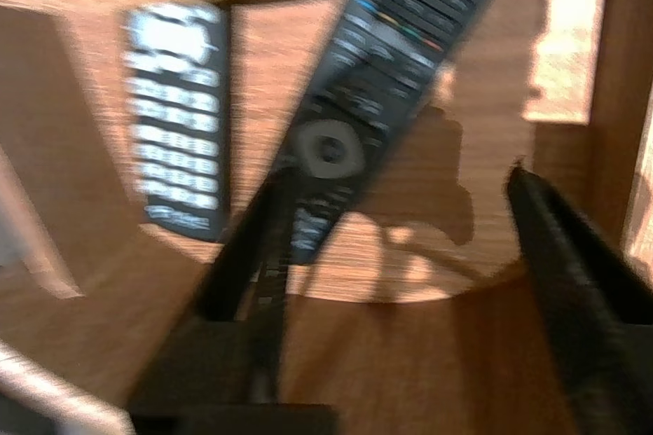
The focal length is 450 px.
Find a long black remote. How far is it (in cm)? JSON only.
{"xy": [377, 64], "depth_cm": 18.1}
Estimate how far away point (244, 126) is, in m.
0.222
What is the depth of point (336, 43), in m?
0.181
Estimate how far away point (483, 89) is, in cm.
19.0
